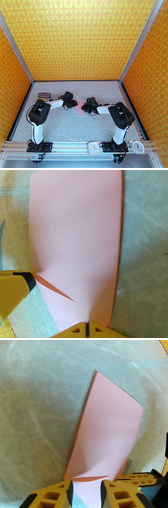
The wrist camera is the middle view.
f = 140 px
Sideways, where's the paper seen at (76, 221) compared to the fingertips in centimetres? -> 0.8 cm to the left.
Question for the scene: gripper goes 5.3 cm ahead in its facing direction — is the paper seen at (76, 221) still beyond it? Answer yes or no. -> No.
